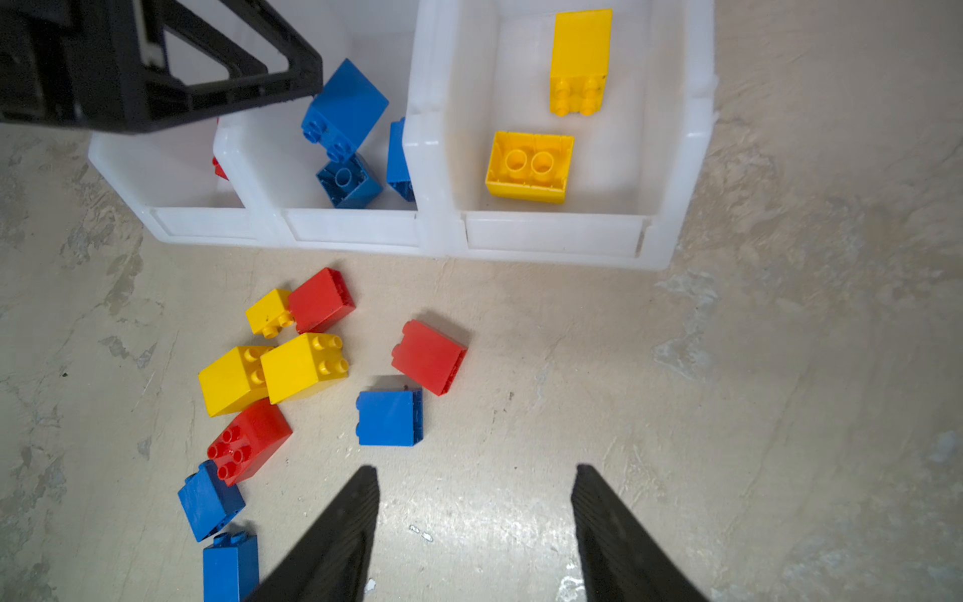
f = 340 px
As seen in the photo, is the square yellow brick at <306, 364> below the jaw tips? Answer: No.
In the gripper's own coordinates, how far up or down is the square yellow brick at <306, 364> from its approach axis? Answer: Go 0.048 m down.
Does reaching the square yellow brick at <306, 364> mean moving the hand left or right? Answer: Left, no doubt.
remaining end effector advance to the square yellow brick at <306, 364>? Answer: Roughly 0.116 m.
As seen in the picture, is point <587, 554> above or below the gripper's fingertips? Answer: Point <587, 554> appears below the gripper's fingertips in the picture.
